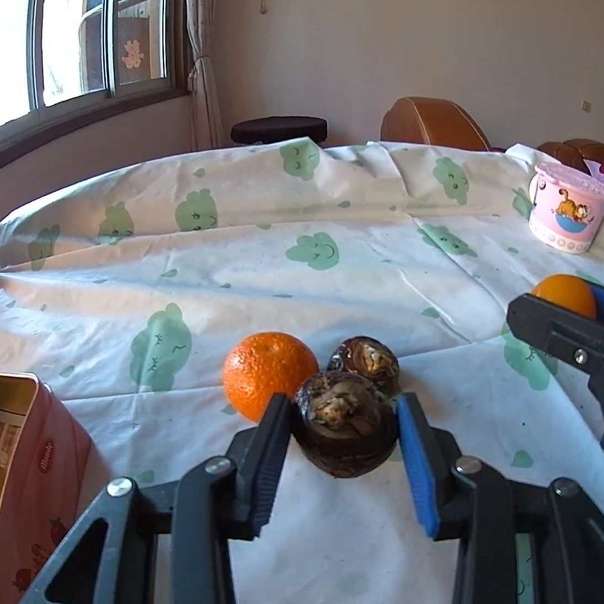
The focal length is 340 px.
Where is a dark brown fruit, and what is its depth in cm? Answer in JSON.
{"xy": [345, 425], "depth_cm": 10.5}
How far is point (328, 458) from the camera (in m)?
0.107
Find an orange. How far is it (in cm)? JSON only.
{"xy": [265, 363], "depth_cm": 14.2}
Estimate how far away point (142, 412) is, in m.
0.151
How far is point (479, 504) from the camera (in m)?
0.063
